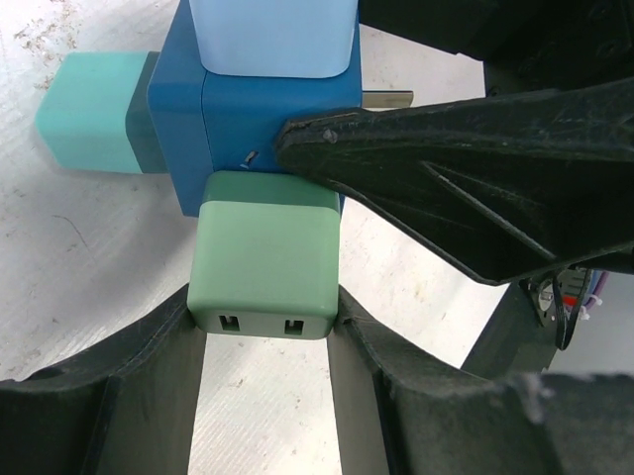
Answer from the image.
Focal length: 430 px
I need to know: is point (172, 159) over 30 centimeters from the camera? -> nope
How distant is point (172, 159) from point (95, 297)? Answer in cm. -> around 8.7 centimeters
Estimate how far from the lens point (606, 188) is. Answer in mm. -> around 108 millimeters
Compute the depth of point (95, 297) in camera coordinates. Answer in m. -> around 0.176 meters
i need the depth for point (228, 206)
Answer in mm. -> around 121 millimeters
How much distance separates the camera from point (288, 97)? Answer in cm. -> around 11.2 centimeters
